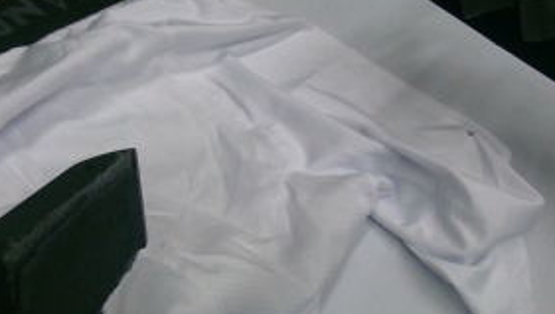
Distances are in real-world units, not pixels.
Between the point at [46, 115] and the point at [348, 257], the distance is 6.9 inches.
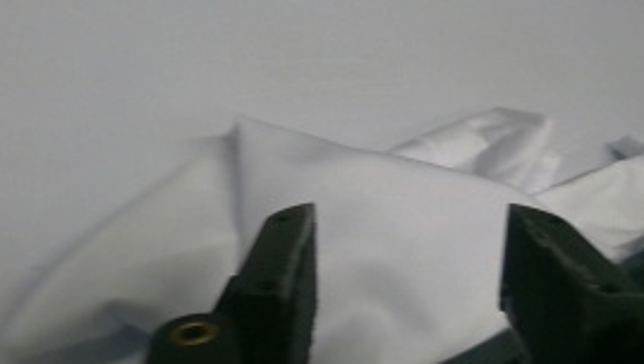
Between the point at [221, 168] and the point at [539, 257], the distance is 4.5 inches.
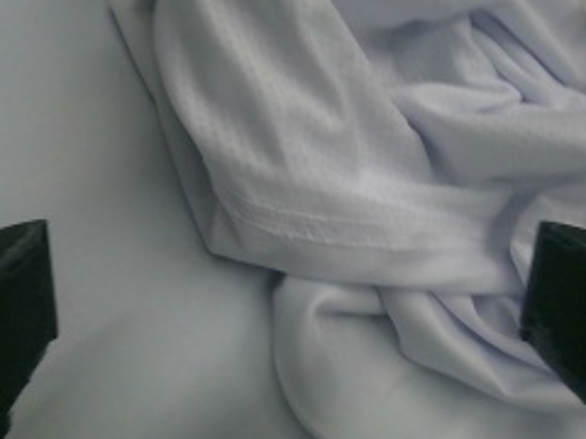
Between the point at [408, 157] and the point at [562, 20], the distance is 3.5 inches.
